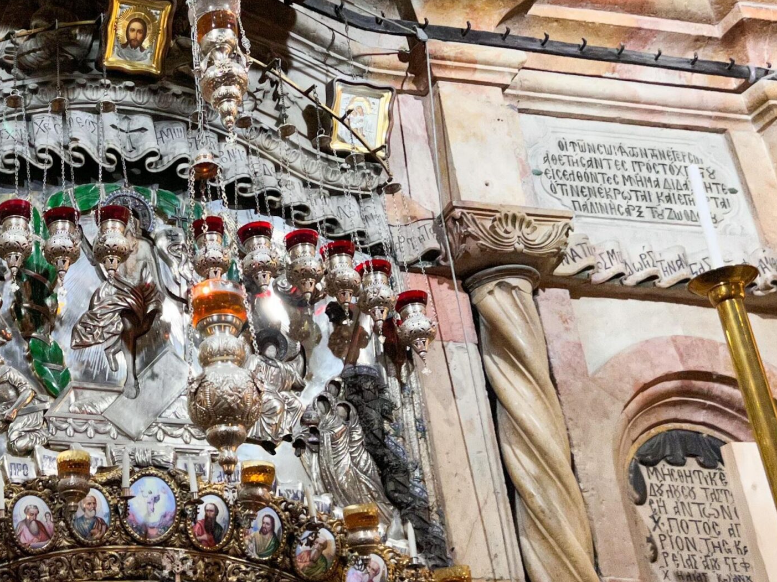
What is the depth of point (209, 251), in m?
5.13
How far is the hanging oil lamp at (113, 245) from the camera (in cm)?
543.0
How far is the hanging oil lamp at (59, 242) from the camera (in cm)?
533.2
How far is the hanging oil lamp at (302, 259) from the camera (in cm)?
563.7
